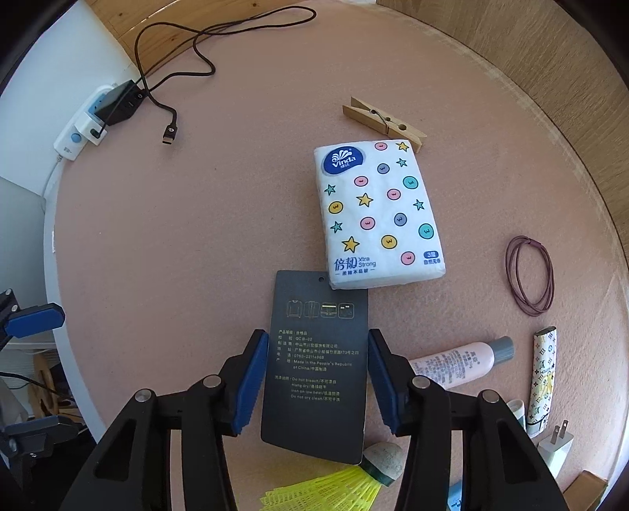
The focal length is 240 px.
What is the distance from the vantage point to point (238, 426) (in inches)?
2.52

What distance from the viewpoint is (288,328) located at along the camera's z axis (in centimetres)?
12.1

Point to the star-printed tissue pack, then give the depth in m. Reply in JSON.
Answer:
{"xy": [379, 212], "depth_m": 0.103}

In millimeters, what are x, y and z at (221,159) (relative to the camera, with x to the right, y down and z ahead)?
(-68, -81, 151)

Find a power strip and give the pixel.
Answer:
[76, 136]

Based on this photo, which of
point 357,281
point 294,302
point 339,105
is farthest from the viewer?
point 339,105

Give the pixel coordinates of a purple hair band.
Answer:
[530,281]

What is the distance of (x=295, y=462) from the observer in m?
0.12

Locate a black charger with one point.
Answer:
[120, 102]

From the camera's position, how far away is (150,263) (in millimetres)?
146

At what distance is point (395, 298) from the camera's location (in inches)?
4.92

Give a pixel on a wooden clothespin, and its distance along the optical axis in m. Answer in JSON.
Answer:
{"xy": [383, 124], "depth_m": 0.130}

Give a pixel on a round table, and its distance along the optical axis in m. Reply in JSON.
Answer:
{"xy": [188, 236], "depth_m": 0.144}

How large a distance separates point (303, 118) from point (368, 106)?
0.05 meters

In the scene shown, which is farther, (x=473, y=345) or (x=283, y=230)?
(x=283, y=230)

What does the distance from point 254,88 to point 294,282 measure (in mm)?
173

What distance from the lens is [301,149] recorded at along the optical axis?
0.473 ft

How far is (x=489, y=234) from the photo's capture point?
0.405 ft

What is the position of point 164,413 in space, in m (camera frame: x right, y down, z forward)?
(-0.052, 0.048, 0.061)

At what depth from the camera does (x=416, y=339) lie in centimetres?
12.0

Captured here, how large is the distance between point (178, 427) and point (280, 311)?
7.7cm

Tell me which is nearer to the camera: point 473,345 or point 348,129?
point 473,345

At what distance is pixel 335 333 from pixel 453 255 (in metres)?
0.08
